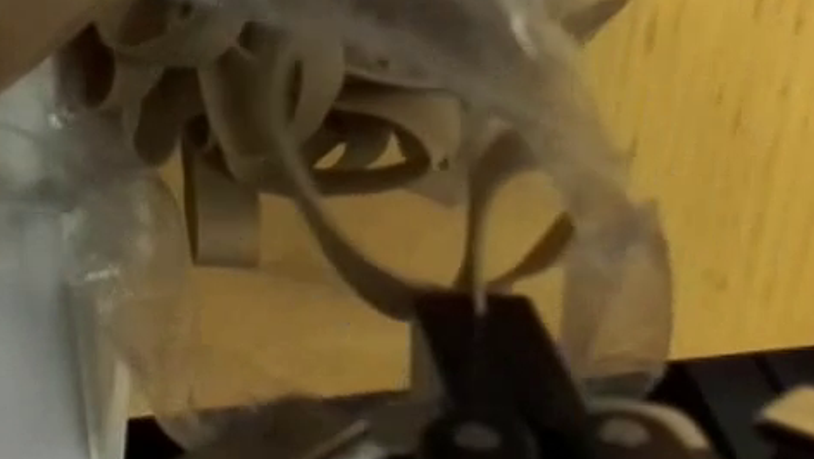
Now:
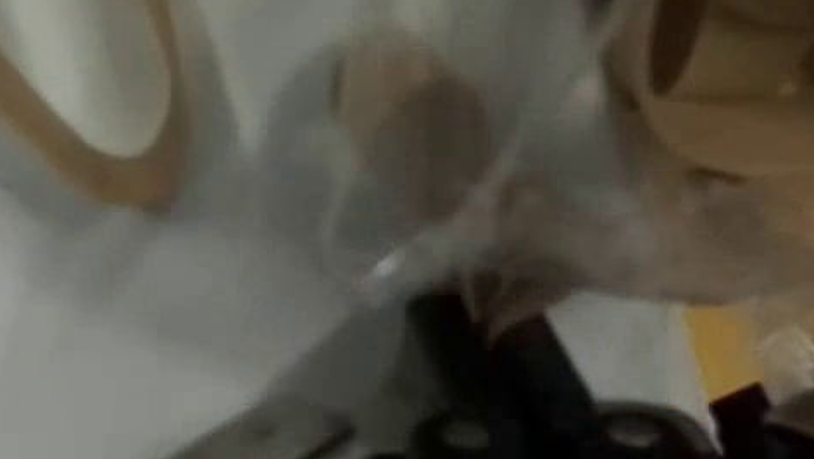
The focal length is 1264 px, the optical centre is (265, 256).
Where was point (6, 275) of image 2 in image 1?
out of view
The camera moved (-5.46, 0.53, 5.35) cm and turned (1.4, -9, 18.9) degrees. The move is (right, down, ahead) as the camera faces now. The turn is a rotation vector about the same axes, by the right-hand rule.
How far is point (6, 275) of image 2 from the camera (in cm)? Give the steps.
Match in image 1: out of view, so can't triangulate
Estimated depth: about 16.6 cm
